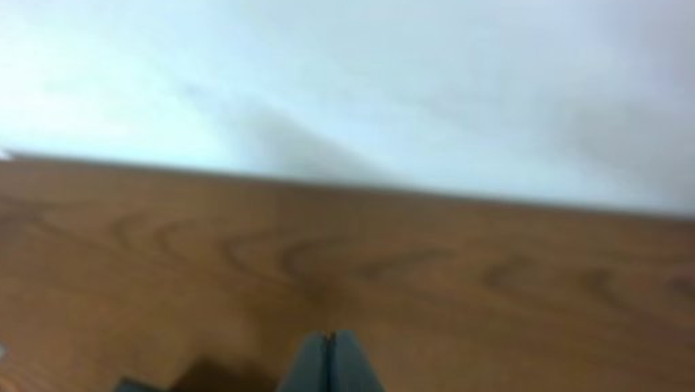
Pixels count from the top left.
<question>Distance from camera: which is greater, the spot at (674, 358) or the spot at (335, 225)?</question>
<answer>The spot at (335, 225) is the more distant one.</answer>
